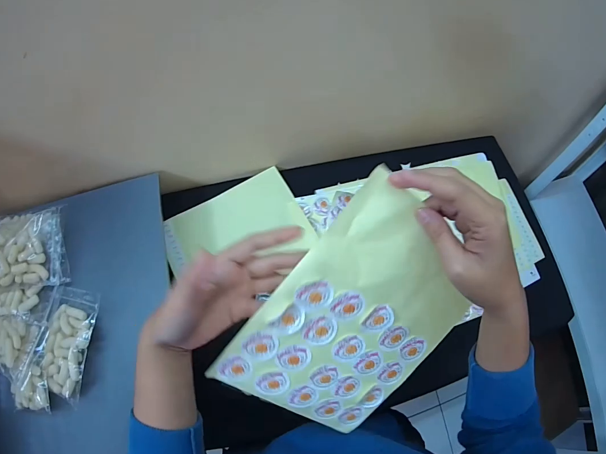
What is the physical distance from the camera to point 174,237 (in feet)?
1.67

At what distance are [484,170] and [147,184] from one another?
0.56 metres

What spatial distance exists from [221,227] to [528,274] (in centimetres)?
51.2

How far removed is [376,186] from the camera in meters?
0.24

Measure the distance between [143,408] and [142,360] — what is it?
0.159ft

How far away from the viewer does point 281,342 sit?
263 millimetres

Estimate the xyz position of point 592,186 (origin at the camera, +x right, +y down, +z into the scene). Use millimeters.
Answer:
(984, -122, 890)

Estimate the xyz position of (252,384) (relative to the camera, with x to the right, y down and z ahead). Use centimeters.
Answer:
(-4.1, 13.1, 27.1)

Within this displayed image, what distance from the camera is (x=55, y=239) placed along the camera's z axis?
0.39 meters

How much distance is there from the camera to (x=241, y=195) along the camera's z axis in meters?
0.53

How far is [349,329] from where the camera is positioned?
27.5cm

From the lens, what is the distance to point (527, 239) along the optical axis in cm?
53.7

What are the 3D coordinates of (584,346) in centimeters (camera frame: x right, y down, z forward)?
(81.3, 35.9, 73.5)

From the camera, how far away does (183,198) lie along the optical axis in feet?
1.74

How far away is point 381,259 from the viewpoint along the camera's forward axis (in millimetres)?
258
